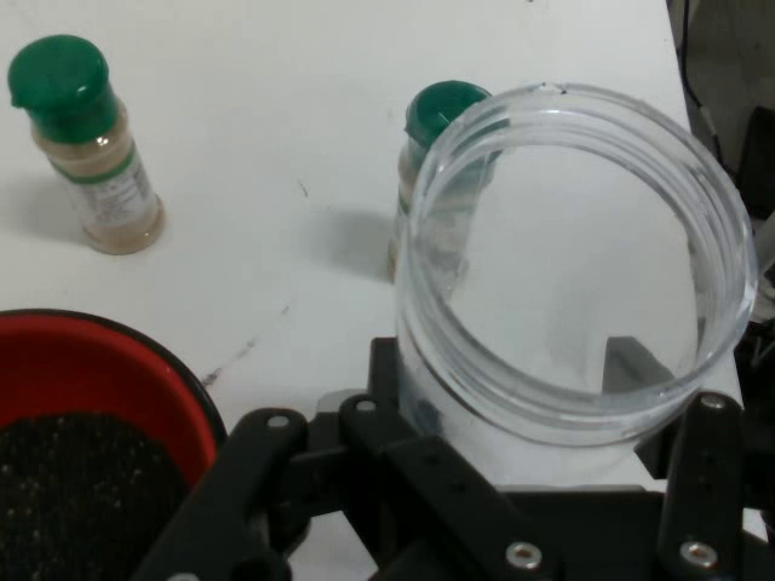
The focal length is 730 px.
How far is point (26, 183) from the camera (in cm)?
37.4
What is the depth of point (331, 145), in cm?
39.4
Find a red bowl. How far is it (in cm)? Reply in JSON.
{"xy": [65, 362], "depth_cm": 27.7}
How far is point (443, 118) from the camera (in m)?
0.27
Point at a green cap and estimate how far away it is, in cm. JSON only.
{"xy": [57, 75], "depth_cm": 27.4}
